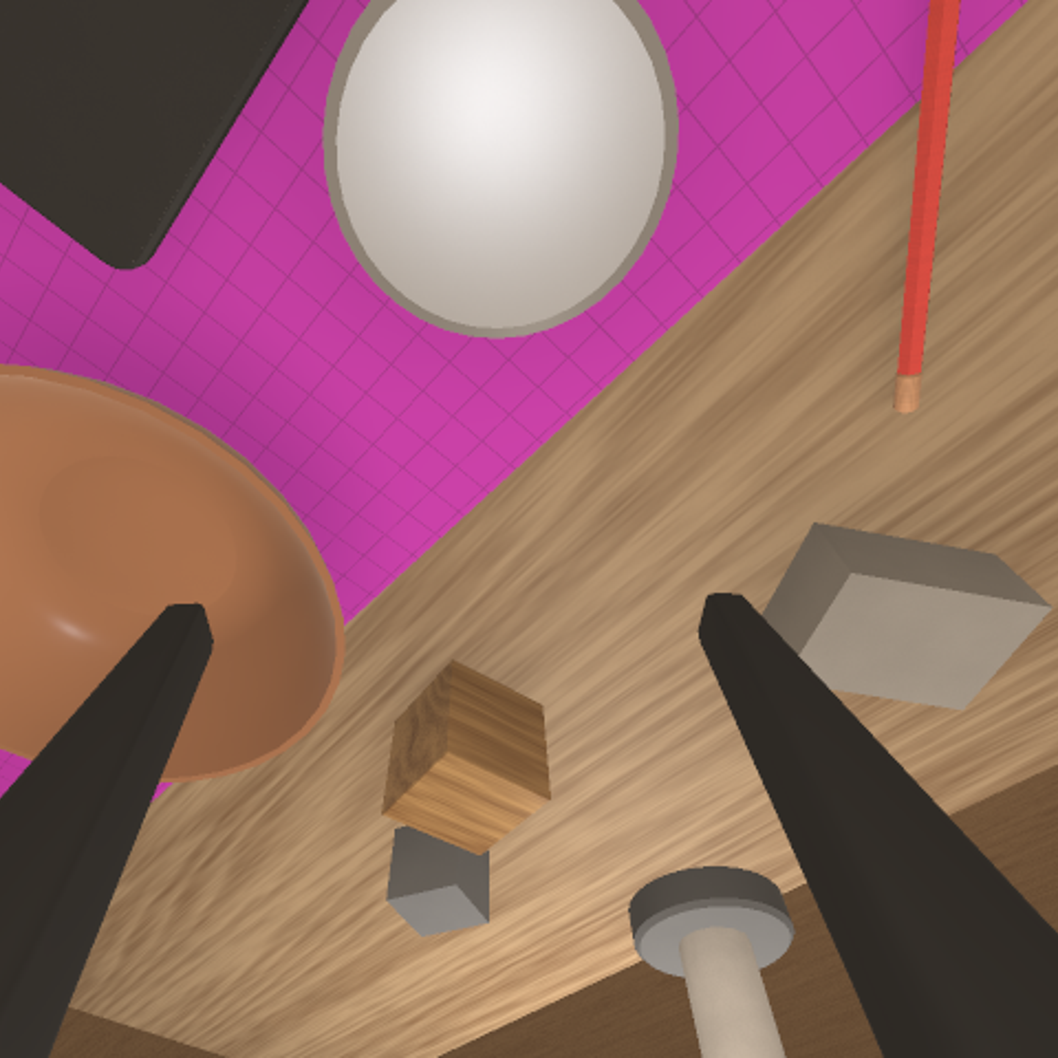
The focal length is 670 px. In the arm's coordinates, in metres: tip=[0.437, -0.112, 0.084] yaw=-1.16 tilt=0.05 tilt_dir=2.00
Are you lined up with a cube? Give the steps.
Cube: pixel (437, 882)
Spot straight below the gripper: (472, 355)
Gap right in the image ≈ -0.017 m
Gap up in the image ≈ -0.254 m
Image right, in the arm's axes = (cos(yaw), sin(yaw)) = (cos(-1.16), sin(-1.16)) = (0.399, -0.917)
Image up, in the arm's axes = (-sin(yaw), cos(yaw)) = (0.917, 0.399)
Move = gap right × image right + gap up × image up = -0.017 × (0.399, -0.917) + (-0.254) × (0.917, 0.399) = (-0.240, -0.086) m
Goal = tip + move = (0.437, -0.112) + (-0.240, -0.086) = (0.197, -0.198) m
Distance to move = √((-0.240)² + (-0.086)²) = 0.255 m
Lined up (within 0.02 m)? 0.255 ≥ 0.02, so no
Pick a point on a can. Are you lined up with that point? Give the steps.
Can: pixel (499, 155)
Spot straight below the gripper: (472, 355)
Gap right in the image ≈ 0.008 m
Gap up in the image ≈ 0.060 m
Image right, in the arm's axes = (cos(yaw), sin(yaw)) = (cos(-1.16), sin(-1.16)) = (0.399, -0.917)
Image up, in the arm's axes = (-sin(yaw), cos(yaw)) = (0.917, 0.399)
Move = gap right × image right + gap up × image up = 0.008 × (0.399, -0.917) + 0.060 × (0.917, 0.399) = (0.058, 0.017) m
Goal = tip + move = (0.437, -0.112) + (0.058, 0.017) = (0.495, -0.095) m
Distance to move = √(0.058² + 0.017²) = 0.060 m
Lined up (within 0.02 m)? 0.060 ≥ 0.02, so no
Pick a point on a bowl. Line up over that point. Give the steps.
Bowl: pixel (60, 556)
Spot straight below the gripper: (472, 355)
Gap right in the image ≈ -0.164 m
Gap up in the image ≈ -0.080 m
Image right, in the arm's axes = (cos(yaw), sin(yaw)) = (cos(-1.16), sin(-1.16)) = (0.399, -0.917)
Image up, in the arm's axes = (-sin(yaw), cos(yaw)) = (0.917, 0.399)
Move = gap right × image right + gap up × image up = -0.164 × (0.399, -0.917) + (-0.080) × (0.917, 0.399) = (-0.139, 0.118) m
Goal = tip + move = (0.437, -0.112) + (-0.139, 0.118) = (0.298, 0.006) m
Distance to move = √((-0.139)² + 0.118²) = 0.182 m
Already lined up (within 0.02 m)? 0.182 ≥ 0.02, so no
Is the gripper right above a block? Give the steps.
Block: pixel (468, 761)
Spot straight below the gripper: (472, 355)
Gap right in the image ≈ -0.001 m
Gap up in the image ≈ -0.143 m
Image right, in the arm's axes = (cos(yaw), sin(yaw)) = (cos(-1.16), sin(-1.16)) = (0.399, -0.917)
Image up, in the arm's axes = (-sin(yaw), cos(yaw)) = (0.917, 0.399)
Move = gap right × image right + gap up × image up = -0.001 × (0.399, -0.917) + (-0.143) × (0.917, 0.399) = (-0.132, -0.056) m
Goal = tip + move = (0.437, -0.112) + (-0.132, -0.056) = (0.305, -0.168) m
Distance to move = √((-0.132)² + (-0.056)²) = 0.143 m
Lined up (within 0.02 m)? 0.143 ≥ 0.02, so no
